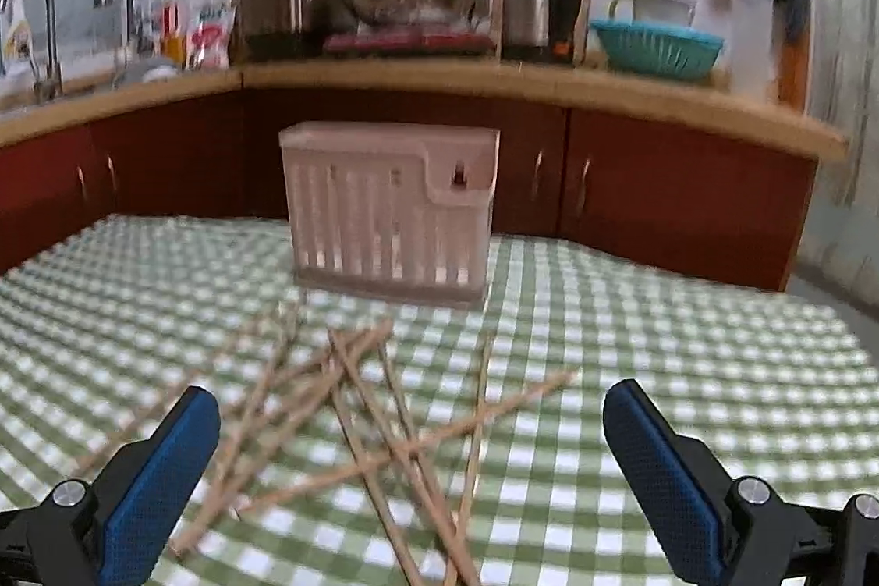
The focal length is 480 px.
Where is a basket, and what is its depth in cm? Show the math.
Location: (390, 206)
Edge pixels: (288, 206), (490, 218)
Size in the image = √((490 − 288)² + (218 − 206)²) = 202 px
Physical size ≈ 18.0 cm
Depth = focal length × physical size / size in the image = 480 × 18.0 / 202 = 42.8 cm
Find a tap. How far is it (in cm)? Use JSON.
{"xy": [47, 90], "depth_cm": 91.6}
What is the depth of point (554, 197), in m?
0.699
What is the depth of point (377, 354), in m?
0.366
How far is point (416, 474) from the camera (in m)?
0.251
